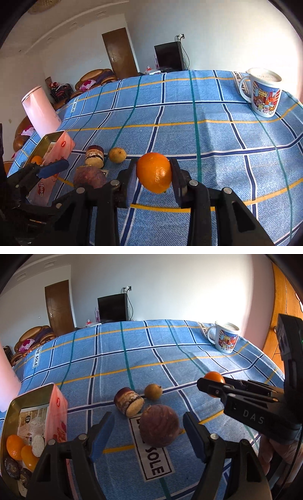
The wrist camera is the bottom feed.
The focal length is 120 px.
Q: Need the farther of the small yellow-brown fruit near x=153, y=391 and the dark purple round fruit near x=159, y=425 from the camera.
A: The small yellow-brown fruit.
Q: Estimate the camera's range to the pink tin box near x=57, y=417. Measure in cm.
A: Around 12.0 centimeters.
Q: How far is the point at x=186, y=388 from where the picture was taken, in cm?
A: Around 20.2 centimeters.
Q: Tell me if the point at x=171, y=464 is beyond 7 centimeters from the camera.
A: Yes.
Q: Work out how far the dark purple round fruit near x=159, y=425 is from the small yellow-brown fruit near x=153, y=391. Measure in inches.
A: Around 2.9 inches.
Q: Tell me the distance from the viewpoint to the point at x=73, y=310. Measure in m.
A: Around 2.812 meters.
